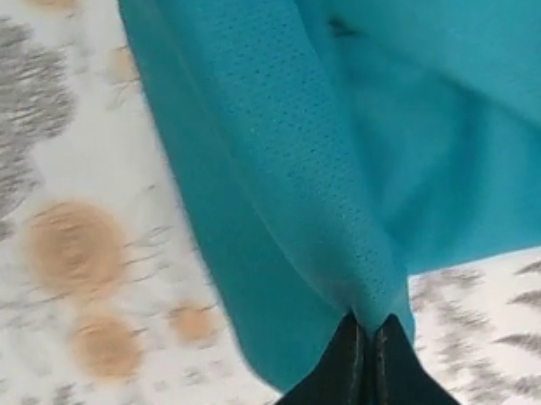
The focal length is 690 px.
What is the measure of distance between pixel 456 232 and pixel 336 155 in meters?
0.119

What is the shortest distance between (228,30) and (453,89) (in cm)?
11.8

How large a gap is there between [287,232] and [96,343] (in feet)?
0.554

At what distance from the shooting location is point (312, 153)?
0.145 m

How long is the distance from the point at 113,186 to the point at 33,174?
3.1cm

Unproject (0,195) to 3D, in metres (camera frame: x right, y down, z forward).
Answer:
(-0.102, -0.002, 0.281)

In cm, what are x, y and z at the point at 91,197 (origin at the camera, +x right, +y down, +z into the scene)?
(-6.8, -0.2, 27.7)

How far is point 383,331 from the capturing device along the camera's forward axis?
0.128 m

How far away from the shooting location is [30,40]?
0.266 m

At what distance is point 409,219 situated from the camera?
0.823 feet

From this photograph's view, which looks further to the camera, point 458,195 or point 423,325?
point 423,325

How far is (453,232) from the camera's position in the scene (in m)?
0.251

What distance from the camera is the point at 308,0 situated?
0.236 metres

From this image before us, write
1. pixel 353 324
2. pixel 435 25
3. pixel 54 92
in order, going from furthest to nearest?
pixel 54 92 → pixel 435 25 → pixel 353 324

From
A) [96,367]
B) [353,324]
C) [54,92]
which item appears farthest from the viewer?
[96,367]

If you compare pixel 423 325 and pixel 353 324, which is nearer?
pixel 353 324

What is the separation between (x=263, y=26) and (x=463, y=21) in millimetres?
111

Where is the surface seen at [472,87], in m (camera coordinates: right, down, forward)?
(0.072, -0.041, 0.239)

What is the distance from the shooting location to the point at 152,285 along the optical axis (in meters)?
0.282

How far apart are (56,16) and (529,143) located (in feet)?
0.581

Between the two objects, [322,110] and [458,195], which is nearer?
[322,110]

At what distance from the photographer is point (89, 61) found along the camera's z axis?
26.5 centimetres

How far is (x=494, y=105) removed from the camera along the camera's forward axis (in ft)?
0.783
